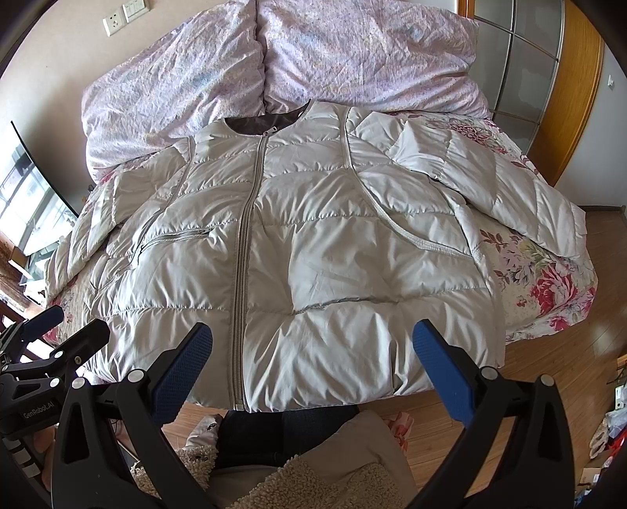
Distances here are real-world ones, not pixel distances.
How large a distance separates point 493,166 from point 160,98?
739 millimetres

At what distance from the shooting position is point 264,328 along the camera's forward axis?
21.3cm

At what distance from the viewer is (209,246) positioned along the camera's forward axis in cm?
24.6

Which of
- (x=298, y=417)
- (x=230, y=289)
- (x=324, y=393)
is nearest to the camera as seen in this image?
(x=324, y=393)

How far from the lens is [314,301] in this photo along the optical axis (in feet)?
0.738

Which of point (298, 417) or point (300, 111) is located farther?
point (300, 111)

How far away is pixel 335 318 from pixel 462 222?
7.47 inches

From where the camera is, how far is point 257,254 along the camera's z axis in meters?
0.250

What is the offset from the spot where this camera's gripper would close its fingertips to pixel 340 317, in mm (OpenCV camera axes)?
(23, 17, 73)

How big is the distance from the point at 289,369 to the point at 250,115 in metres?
0.509

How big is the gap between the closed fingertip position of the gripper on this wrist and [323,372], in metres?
0.076

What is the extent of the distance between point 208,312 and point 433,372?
0.198 meters

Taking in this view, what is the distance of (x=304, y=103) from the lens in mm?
474

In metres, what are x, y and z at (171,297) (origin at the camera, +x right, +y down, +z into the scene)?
(-0.145, 0.043, 0.216)

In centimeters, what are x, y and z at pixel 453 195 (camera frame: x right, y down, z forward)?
(18.3, -7.7, 26.9)

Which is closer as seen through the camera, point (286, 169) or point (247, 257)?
point (247, 257)

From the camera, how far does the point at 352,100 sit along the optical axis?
1.482ft

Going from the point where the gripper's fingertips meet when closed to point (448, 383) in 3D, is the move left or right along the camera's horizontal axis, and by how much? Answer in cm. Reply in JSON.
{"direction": "right", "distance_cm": 4.9}

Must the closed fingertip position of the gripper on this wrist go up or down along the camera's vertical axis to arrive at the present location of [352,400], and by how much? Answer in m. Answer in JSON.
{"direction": "down", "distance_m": 0.083}

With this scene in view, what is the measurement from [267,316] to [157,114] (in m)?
0.592

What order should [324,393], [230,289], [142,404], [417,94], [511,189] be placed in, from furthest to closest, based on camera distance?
[417,94] → [511,189] → [230,289] → [324,393] → [142,404]

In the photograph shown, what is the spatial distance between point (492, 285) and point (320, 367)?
0.195 meters

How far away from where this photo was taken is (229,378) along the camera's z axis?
0.615 feet

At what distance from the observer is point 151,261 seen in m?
0.239

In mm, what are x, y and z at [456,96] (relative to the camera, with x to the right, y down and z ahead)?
(343, -378, 407)

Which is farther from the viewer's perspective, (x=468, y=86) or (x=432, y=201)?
(x=468, y=86)

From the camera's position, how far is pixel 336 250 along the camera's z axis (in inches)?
9.51
